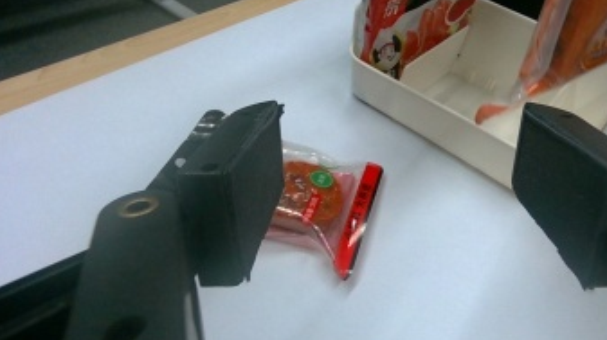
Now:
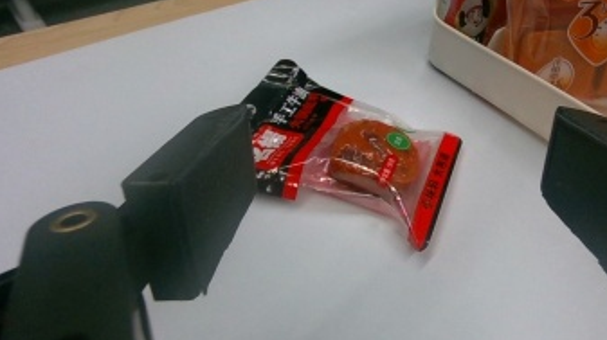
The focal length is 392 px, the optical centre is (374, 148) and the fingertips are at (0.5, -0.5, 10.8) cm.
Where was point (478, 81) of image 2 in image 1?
[397, 110]
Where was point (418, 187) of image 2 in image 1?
[341, 221]
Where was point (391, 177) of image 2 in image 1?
[314, 216]
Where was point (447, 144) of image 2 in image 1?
[369, 175]
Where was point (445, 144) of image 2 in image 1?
[367, 175]
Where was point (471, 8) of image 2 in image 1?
[382, 45]
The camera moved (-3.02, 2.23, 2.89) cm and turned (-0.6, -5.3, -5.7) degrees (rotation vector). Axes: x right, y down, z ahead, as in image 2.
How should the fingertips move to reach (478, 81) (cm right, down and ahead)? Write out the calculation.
In image 1: (397, 110)
Lens distortion: small
With the camera's turn undone = (397, 110) rotated by (0.6, 5.3, 5.7) degrees = (438, 110)
Disparity in x = 438 − 478 = -40 px
Pixels from centre = 438 − 374 = 64 px
Depth = (focal length × move right − pixels from centre × move ahead) ÷ disparity = (392 × (-3.02) − 64 × 2.89) ÷ (-40) = (-1183.84 − 184.96) ÷ (-40) = -1368.8 ÷ (-40) = 34.2 cm
Right of the camera = (x − centre x) × depth ÷ focal length = (478 − 374) × 34.2 ÷ 392 = 9.1 cm
Down from the camera = (y − centre y) × depth ÷ focal length = (81 − 148) × 34.2 ÷ 392 = -5.8 cm
From the fingertips = (right, down, depth) − fingertips = (9.1, -5.8, 34.2) − (0.5, -0.5, 10.8) = (8.6, -5.3, 23.4) cm
Between the fingers? no
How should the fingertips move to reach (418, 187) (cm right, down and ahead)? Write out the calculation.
In image 1: (341, 221)
Lens distortion: small
With the camera's turn undone = (341, 221) rotated by (0.6, 5.3, 5.7) degrees = (370, 215)
Disparity in x = 370 − 418 = -48 px
Pixels from centre = 370 − 374 = -4 px
Depth = (focal length × move right − pixels from centre × move ahead) ÷ disparity = (392 × (-3.02) − (-4) × 2.89) ÷ (-48) = (-1183.84 − (-11.56)) ÷ (-48) = -1172.28 ÷ (-48) = 24.4 cm
Right of the camera = (x − centre x) × depth ÷ focal length = (418 − 374) × 24.4 ÷ 392 = 2.7 cm
Down from the camera = (y − centre y) × depth ÷ focal length = (187 − 148) × 24.4 ÷ 392 = 2.4 cm
From the fingertips = (right, down, depth) − fingertips = (2.7, 2.4, 24.4) − (0.5, -0.5, 10.8) = (2.2, 2.9, 13.6) cm
Between the fingers? no
